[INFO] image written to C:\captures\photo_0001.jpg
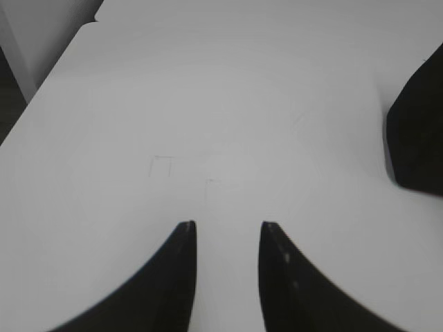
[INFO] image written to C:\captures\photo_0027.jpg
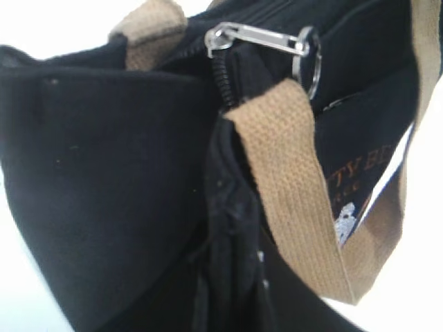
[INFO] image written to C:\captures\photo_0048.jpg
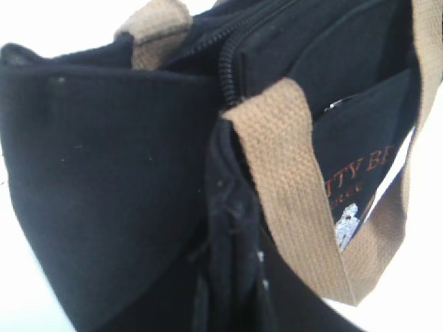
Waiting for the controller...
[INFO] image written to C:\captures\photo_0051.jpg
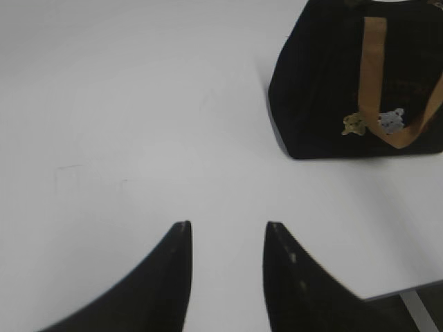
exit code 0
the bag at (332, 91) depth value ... 31.6 centimeters.
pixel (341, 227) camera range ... 31.1 centimeters.
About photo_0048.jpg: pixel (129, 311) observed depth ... 6.7 centimeters.
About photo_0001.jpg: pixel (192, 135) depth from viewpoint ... 38.0 centimeters.
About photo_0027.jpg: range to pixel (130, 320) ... 6.3 centimeters.
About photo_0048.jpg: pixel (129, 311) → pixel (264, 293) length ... 2.9 centimeters.
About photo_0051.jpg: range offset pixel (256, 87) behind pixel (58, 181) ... 11.4 centimeters.
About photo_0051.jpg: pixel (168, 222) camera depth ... 30.0 centimeters.
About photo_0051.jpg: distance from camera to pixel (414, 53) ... 29.7 centimeters.
